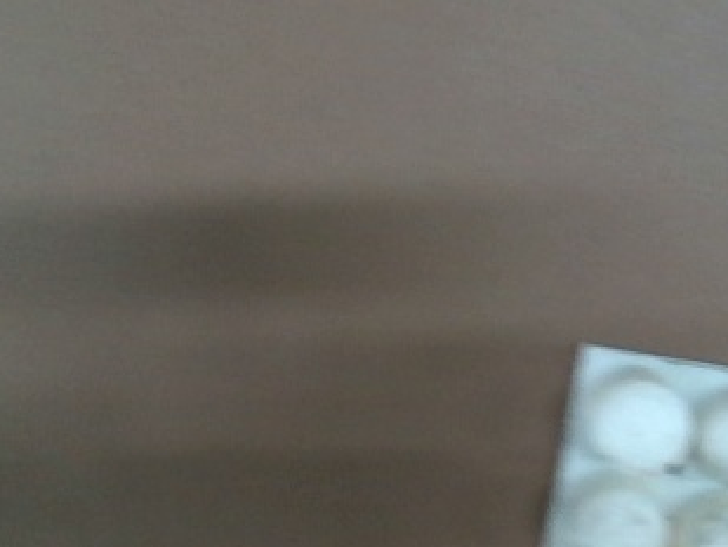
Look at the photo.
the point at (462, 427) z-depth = 27.0 centimeters
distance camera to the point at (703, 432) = 24.8 centimeters
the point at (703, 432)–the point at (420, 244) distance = 9.4 centimeters
